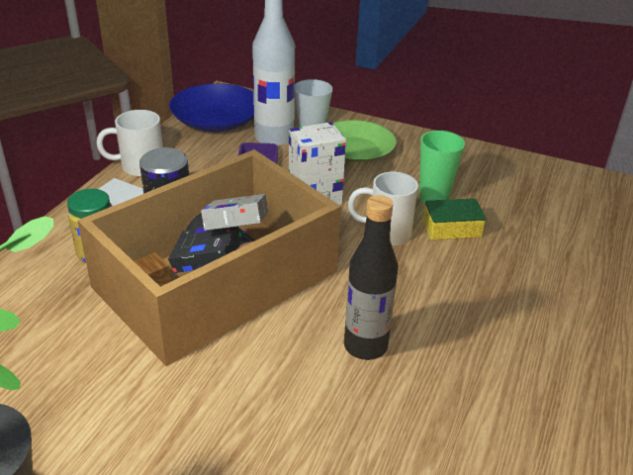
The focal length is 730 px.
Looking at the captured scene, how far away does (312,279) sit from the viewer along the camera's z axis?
1.07 m

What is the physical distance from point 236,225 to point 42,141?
2017 millimetres

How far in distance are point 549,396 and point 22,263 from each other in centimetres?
77.2

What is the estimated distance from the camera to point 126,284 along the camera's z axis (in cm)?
94.0

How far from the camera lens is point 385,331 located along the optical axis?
94.4 cm

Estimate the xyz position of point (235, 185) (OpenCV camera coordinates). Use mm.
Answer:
(-126, -81, 1144)

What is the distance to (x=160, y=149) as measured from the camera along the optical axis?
3.809ft

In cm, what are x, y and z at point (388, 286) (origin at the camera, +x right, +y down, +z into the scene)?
(8.7, 6.0, 89.5)

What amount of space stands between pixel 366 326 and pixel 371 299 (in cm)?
4.6

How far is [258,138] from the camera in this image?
4.608 ft

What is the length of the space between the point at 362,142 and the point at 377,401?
63.4 centimetres

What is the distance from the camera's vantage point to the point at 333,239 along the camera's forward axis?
1.06m

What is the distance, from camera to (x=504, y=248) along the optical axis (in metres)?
1.17

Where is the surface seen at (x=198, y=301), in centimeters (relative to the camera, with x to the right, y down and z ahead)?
(-14.9, 8.1, 92.7)

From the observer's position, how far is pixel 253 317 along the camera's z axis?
3.351 feet

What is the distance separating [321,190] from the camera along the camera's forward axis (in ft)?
3.98

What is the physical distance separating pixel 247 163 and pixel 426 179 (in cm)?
30.4

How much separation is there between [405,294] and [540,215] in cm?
32.6
